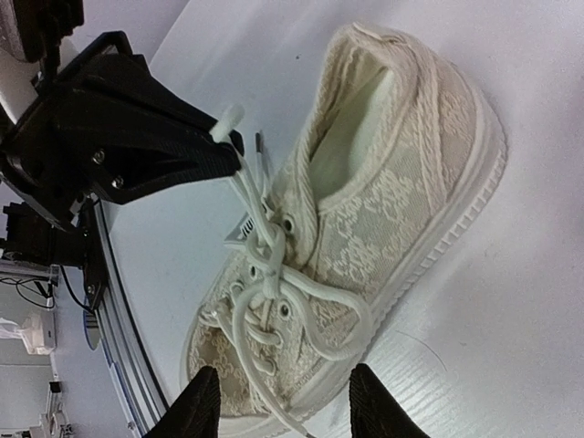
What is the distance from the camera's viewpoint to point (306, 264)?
12.3 cm

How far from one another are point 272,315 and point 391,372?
0.073 meters

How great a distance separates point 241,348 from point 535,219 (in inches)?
6.01

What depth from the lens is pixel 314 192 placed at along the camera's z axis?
12.3 cm

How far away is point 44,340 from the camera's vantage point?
1.863 ft

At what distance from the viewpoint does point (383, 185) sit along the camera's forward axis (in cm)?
10.1

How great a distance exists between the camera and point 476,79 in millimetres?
139

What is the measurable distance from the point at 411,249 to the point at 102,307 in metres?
0.417

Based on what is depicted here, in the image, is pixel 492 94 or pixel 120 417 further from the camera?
pixel 120 417

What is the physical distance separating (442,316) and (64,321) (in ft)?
2.295

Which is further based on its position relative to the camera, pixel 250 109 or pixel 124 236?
pixel 124 236

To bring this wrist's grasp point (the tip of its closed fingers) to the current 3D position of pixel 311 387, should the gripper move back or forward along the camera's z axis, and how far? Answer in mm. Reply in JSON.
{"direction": "forward", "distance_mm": 34}

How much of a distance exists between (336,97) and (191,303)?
0.215 metres

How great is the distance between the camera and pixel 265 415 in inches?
5.36

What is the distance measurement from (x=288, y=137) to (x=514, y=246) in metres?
0.161

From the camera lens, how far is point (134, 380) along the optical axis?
295mm

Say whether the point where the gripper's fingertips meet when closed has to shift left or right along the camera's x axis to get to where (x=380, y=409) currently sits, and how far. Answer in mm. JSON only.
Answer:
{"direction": "right", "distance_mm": 21}

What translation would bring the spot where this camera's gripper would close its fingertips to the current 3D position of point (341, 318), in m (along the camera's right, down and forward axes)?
(0.019, -0.013, 0.021)

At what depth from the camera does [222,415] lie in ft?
0.489

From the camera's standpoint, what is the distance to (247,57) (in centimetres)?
27.0

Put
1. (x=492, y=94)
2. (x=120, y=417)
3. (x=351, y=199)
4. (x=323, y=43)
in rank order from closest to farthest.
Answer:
1. (x=351, y=199)
2. (x=492, y=94)
3. (x=323, y=43)
4. (x=120, y=417)

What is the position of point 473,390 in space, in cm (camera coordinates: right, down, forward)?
(9.1, 8.3, 11.8)

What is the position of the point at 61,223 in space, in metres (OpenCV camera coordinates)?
(-0.115, 0.002, 0.134)

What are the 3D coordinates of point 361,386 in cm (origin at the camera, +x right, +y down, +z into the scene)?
(2.2, 4.7, 7.8)

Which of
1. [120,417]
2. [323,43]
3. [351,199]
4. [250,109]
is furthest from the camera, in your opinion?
[120,417]

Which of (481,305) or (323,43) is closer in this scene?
(481,305)

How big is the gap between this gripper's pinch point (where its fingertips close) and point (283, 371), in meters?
0.040
